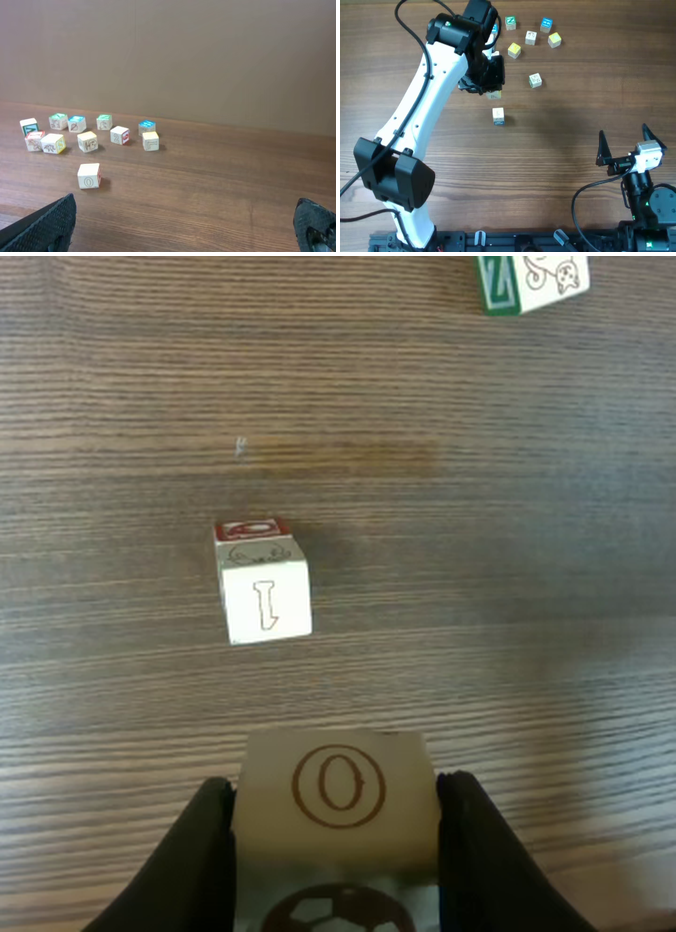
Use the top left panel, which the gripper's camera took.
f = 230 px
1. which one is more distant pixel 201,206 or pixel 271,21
pixel 271,21
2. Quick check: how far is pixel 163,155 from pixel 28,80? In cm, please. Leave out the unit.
50.1
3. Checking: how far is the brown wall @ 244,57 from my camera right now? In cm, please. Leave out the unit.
54.1
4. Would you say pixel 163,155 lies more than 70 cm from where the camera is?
no
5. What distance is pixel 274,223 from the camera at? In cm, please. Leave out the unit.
31.5
